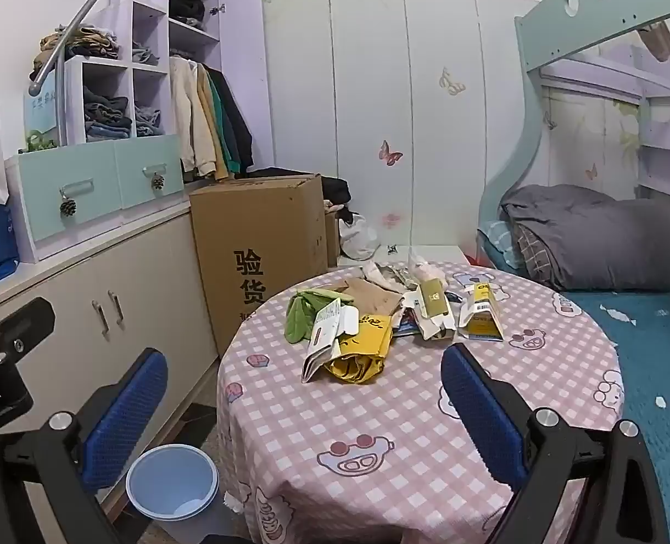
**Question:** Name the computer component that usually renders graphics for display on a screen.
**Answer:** the graphics card (GPU)

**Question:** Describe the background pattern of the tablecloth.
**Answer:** pink and white checks

**Question:** depth of the spot at pixel (534, 401)
Answer in millimetres.
**Answer:** ~302 mm

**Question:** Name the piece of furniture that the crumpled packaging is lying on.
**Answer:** the round table

**Question:** Assess if the round table at pixel (413, 409) is at a larger distance from the camera than the trash at pixel (386, 321).
**Answer:** No

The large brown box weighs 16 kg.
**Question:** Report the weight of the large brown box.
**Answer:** 16 kg

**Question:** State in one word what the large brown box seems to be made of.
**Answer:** cardboard

